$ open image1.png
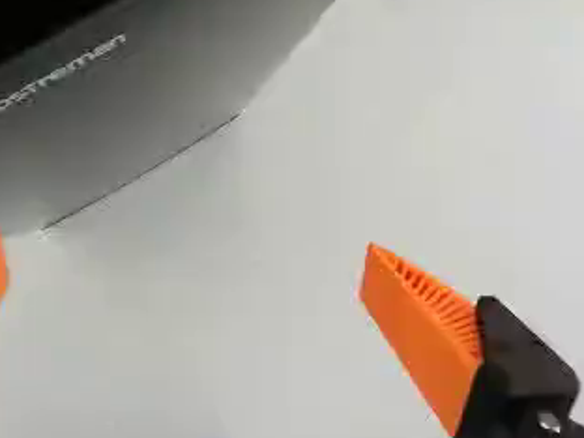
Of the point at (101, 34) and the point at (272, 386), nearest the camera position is the point at (101, 34).
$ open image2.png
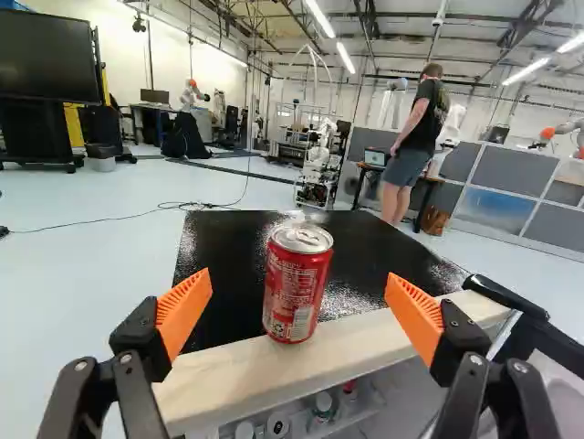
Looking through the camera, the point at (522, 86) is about five hundred sixty-seven centimetres away.
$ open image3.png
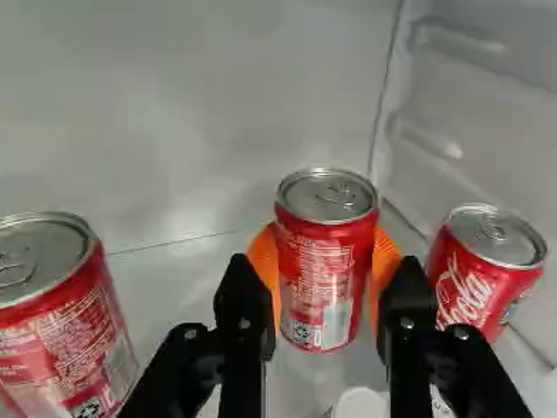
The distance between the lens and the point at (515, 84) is twenty-one centimetres.
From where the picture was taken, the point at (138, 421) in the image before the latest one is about eight centimetres away.
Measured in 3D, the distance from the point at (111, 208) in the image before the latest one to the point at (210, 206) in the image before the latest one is ninety-seven centimetres.
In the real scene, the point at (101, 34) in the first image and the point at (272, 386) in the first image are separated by ninety centimetres, point to point.
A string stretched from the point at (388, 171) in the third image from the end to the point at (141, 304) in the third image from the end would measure fifty-nine centimetres.
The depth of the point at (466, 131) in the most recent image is twenty-five centimetres.
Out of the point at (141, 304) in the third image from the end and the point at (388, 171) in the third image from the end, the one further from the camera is the point at (388, 171) in the third image from the end.
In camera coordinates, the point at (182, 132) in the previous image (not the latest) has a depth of four hundred eighty-five centimetres.
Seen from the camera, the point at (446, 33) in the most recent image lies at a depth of twenty-six centimetres.
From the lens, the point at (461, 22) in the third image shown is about twenty-four centimetres away.
